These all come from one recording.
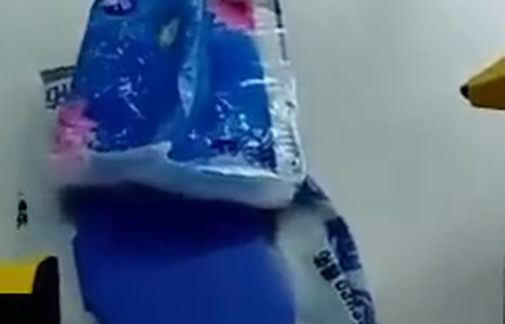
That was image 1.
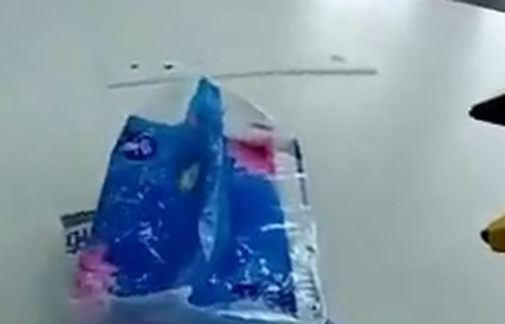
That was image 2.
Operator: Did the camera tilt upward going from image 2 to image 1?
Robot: No
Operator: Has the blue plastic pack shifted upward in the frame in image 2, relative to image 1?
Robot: No
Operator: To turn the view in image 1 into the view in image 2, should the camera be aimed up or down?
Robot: Up
